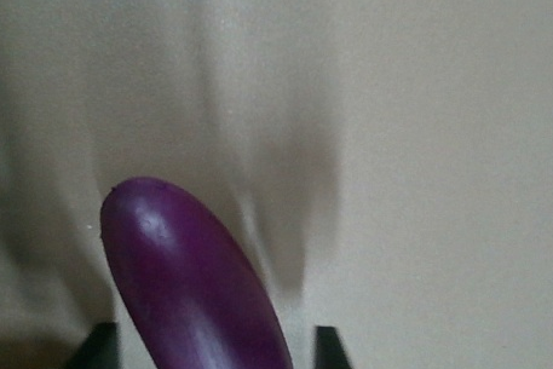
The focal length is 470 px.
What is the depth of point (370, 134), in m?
0.153
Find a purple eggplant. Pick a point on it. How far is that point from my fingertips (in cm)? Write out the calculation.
Where the fingertips would meet: at (216, 363), depth ~ 16.4 cm
Purple eggplant: at (197, 303), depth ~ 12.8 cm
Forward = object depth - fingertip depth = 12.8 - 16.4 = -3.6 cm
Right of the fingertips ~ -0.3 cm
Down from the fingertips ~ -3.0 cm
Straight-line distance = sqrt(forward**2 + right**2 + down**2) = sqrt((-3.6)**2 + (-0.3)**2 + (-3.0)**2) = 4.7 cm
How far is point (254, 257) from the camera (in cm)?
16.0
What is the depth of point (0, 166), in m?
0.136
